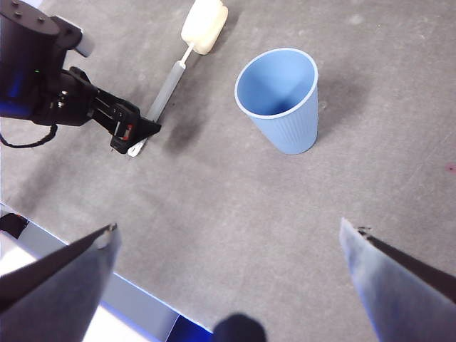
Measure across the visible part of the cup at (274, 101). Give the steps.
Actual size: about 7.9 cm
Edges: (236, 101), (317, 101)
Size in pixels = 317 - 236 = 81 px
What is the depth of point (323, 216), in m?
0.356
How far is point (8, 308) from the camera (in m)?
0.071
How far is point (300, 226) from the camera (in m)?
0.360
